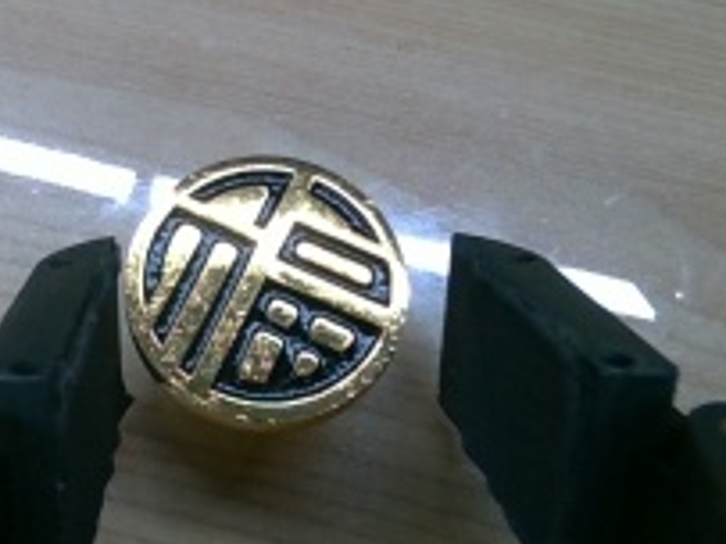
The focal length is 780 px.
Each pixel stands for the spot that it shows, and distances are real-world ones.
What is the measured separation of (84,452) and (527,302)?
0.151 ft

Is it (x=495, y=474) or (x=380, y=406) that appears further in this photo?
(x=380, y=406)

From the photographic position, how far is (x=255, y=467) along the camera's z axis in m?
0.11

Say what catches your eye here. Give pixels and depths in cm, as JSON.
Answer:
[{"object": "round gold-and-black knob", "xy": [266, 298], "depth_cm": 9.3}]

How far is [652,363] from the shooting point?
2.88 inches

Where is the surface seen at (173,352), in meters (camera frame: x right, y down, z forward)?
(-0.022, 0.009, 0.087)

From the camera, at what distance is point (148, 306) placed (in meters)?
0.08

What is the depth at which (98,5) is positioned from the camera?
0.430ft

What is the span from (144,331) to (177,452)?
0.120 ft

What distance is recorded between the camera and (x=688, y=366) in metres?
0.13

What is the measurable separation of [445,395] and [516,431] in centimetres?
3.3

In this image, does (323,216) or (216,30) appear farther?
(216,30)

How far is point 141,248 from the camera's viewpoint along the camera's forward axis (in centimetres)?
8.3

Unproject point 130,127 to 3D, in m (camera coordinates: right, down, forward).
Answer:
(-0.039, -0.024, 0.124)

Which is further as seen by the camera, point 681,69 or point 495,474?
point 681,69

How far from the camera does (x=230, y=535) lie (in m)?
0.11

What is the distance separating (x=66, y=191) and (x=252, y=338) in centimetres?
4.9

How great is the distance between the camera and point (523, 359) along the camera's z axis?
0.08m
